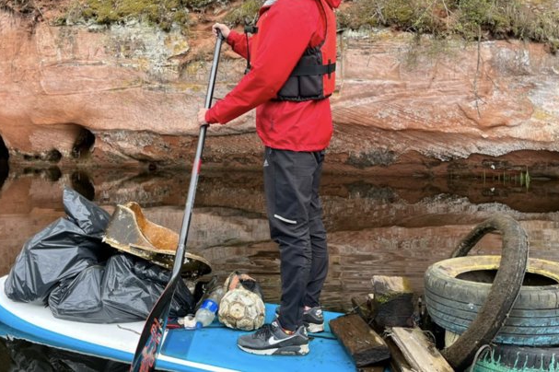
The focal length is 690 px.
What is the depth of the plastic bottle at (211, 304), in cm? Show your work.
Endpoints: (215, 286), (203, 327)
Real size: about 26.9 cm
Size in the image = sqrt((215 - 203)^2 + (327 - 286)^2) = 43 px
Depth = focal length * real size / size in the image = 690 * 26.9 / 43 = 431.7 cm
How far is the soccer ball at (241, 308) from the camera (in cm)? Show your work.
Endpoints: (218, 308), (265, 308)
Real size: about 28.7 cm
Size in the image = 265 - 218 = 47 px
Depth = focal length * real size / size in the image = 690 * 28.7 / 47 = 421.3 cm
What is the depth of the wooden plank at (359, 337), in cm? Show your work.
Endpoints: (343, 314), (379, 364)
Real size: about 32.9 cm
Size in the image = sqrt((379 - 343)^2 + (364 - 314)^2) = 62 px
Depth = focal length * real size / size in the image = 690 * 32.9 / 62 = 366.1 cm
